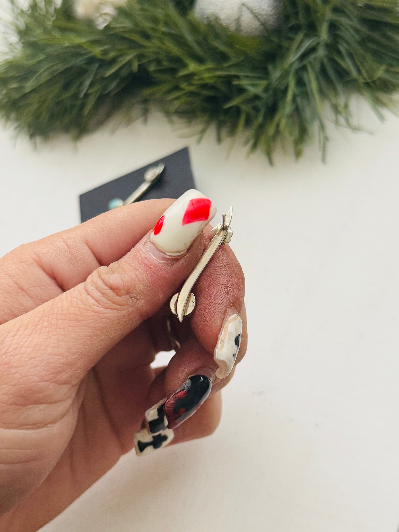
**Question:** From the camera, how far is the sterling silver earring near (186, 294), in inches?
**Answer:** 6.5 inches.

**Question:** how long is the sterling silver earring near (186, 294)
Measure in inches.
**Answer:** 1.5 inches.

